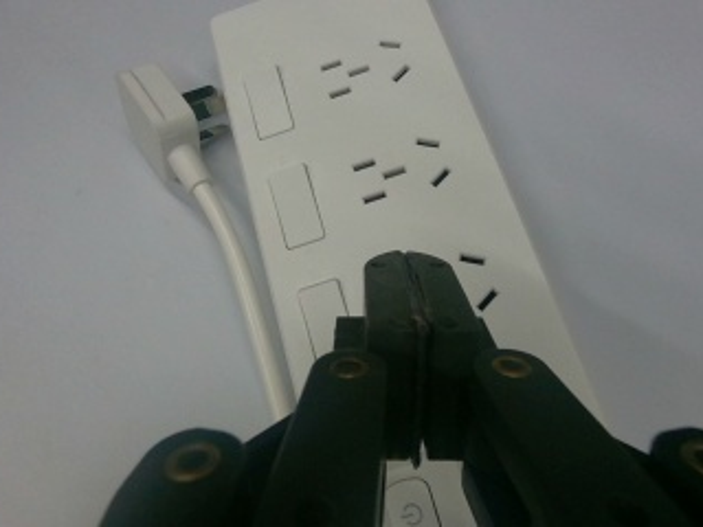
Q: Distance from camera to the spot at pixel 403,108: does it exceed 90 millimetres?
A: yes
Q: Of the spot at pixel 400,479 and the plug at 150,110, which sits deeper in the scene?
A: the plug at 150,110
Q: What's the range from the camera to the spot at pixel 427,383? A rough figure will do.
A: 80 millimetres
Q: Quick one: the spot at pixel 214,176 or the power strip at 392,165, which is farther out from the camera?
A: the spot at pixel 214,176
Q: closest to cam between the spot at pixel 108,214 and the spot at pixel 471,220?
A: the spot at pixel 471,220
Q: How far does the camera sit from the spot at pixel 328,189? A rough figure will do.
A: 164 millimetres
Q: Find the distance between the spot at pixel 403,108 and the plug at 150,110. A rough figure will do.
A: 91 millimetres
